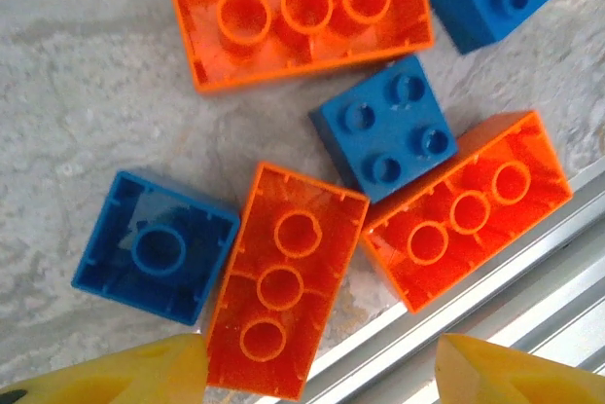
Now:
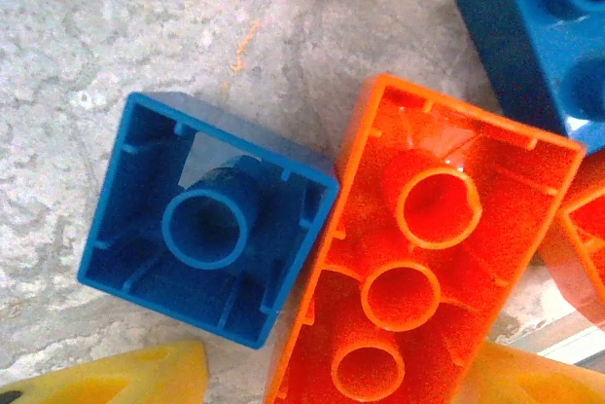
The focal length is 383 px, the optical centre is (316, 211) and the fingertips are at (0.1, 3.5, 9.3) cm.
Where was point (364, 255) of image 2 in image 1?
[257, 263]
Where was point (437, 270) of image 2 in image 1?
[301, 271]
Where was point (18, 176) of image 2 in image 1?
[7, 223]
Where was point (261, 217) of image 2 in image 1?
[193, 241]
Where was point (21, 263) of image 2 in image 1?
[1, 290]
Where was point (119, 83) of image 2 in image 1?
[93, 159]
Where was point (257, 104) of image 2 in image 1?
[189, 173]
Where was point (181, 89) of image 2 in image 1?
[137, 163]
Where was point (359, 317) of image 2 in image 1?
[256, 304]
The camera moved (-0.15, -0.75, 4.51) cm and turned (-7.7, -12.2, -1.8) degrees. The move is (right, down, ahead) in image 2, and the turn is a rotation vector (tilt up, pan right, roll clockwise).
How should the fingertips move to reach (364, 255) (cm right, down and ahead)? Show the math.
Match in image 1: (257, 263)
Lens distortion: small
With the camera's turn undone = (257, 263) rotated by (7.7, 12.2, 1.8) degrees = (339, 210)
Shift in y = 210 - 255 = -45 px
Pixels from centre = 210 - 211 = -1 px
Depth = (focal length * move down - pixels from centre * move ahead) / shift = (383 * (-0.75) - (-1) * 4.51) / (-45) = (-287.25 - (-4.51)) / (-45) = -282.74 / (-45) = 6.3 cm
Right of the camera = (x - centre x) * depth / focal length = (364 - 316) * 6.3 / 383 = 0.8 cm
Down from the camera = (y - centre y) * depth / focal length = (255 - 211) * 6.3 / 383 = 0.7 cm
Offset = (right, down, depth) - fingertips = (0.8, 0.7, 6.3) - (0.1, 3.5, 9.3) = (0.7, -2.8, -3.0) cm
Between the fingers? no
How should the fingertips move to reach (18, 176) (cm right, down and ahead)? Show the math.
Match in image 1: (7, 223)
Lens distortion: small
With the camera's turn undone = (7, 223) rotated by (7.7, 12.2, 1.8) degrees = (123, 166)
Shift in x = 123 - 18 = 105 px
Pixels from centre = 123 - 316 = -193 px
Depth = (focal length * move right - pixels from centre * move ahead) / shift = (383 * (-0.15) - (-193) * 4.51) / 105 = (-57.45 - (-870.43)) / 105 = 812.98 / 105 = 7.7 cm
Right of the camera = (x - centre x) * depth / focal length = (18 - 316) * 7.7 / 383 = -6.0 cm
Down from the camera = (y - centre y) * depth / focal length = (176 - 211) * 7.7 / 383 = -0.7 cm
Offset = (right, down, depth) - fingertips = (-6.0, -0.7, 7.7) - (0.1, 3.5, 9.3) = (-6.1, -4.2, -1.6) cm
Between the fingers? no
